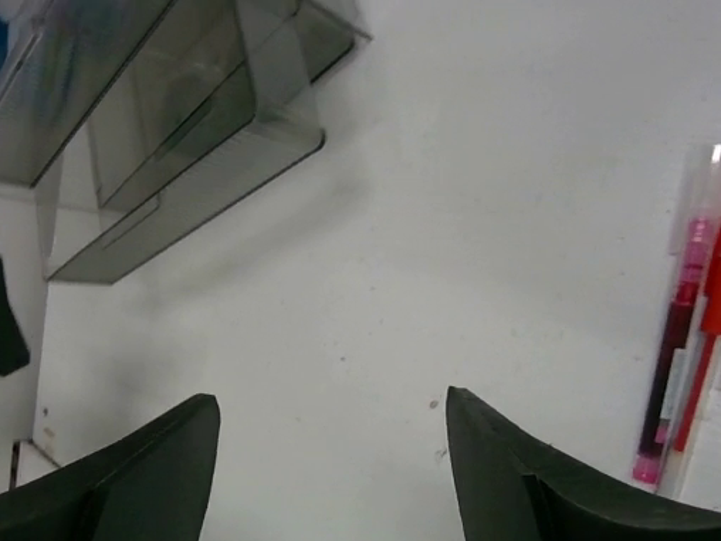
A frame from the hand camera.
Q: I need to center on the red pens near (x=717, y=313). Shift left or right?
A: Right
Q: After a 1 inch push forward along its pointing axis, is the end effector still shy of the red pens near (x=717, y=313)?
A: Yes
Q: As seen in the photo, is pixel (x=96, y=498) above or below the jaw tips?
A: Below
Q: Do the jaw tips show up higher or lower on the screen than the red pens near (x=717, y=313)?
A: Lower
